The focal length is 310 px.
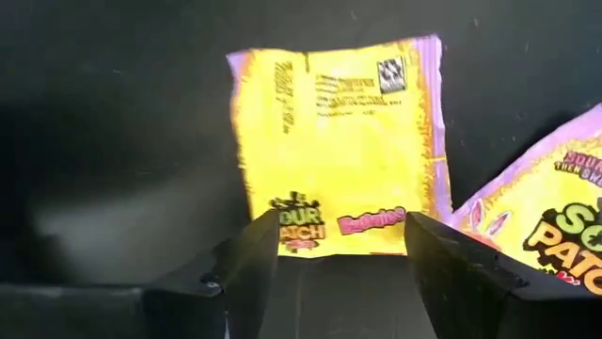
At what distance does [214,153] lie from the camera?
0.130m

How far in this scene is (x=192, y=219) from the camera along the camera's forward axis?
0.134m

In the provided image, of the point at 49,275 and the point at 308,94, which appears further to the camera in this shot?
the point at 49,275

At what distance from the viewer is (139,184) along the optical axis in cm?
13.4

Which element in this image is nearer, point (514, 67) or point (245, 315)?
point (245, 315)

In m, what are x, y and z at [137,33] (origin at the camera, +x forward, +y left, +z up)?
(0.126, 0.069, 0.058)

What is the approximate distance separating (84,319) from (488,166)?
133 millimetres

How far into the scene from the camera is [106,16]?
12.6 centimetres

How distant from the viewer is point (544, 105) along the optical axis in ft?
0.381

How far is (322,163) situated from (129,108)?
0.283ft

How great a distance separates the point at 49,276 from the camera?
142 millimetres

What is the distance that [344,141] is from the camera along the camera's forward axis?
12.2 cm

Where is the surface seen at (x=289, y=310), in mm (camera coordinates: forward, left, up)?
(136, 7, -62)

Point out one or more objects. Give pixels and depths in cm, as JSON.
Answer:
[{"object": "yellow candy packet", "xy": [340, 155], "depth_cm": 12.3}]

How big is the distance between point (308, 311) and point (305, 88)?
0.096m

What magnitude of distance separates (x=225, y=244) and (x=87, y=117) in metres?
0.102

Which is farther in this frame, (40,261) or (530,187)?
(40,261)

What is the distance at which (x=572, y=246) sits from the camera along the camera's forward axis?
0.119m
